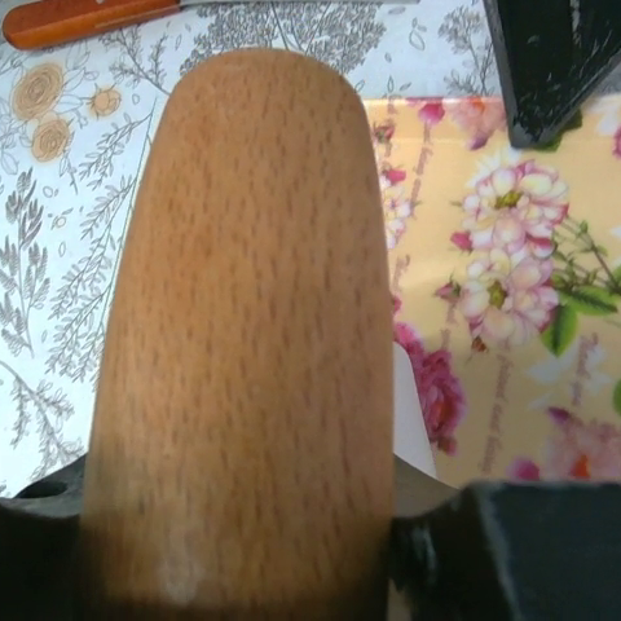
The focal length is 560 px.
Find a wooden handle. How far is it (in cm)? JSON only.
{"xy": [241, 484], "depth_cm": 5.4}
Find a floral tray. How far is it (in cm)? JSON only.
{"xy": [588, 264], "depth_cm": 19.8}
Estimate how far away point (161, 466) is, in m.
0.055
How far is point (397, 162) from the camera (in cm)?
23.3
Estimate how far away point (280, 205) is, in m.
0.062
